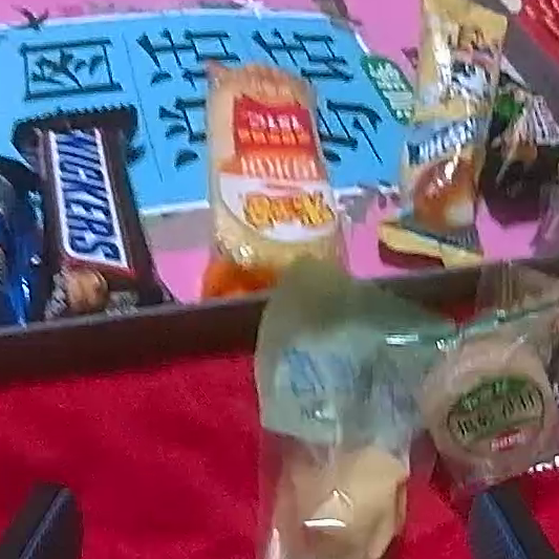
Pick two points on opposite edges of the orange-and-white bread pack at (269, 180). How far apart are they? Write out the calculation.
Real size ≈ 3.5 cm
Edges: (210, 179), (329, 183)
Size in pixels = √((329 - 210)² + (183 - 179)²) = 119 px
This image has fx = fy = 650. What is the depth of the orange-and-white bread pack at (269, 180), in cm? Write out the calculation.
Depth = focal length · real size / size in pixels = 650 · 3.5 / 119 = 19.1 cm
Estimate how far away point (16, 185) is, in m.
0.169
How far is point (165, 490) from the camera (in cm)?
15.2
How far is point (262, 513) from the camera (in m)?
0.151
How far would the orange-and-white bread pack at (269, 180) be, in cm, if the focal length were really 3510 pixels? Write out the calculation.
Depth = focal length · real size / size in pixels = 3510 · 3.5 / 119 = 103.2 cm
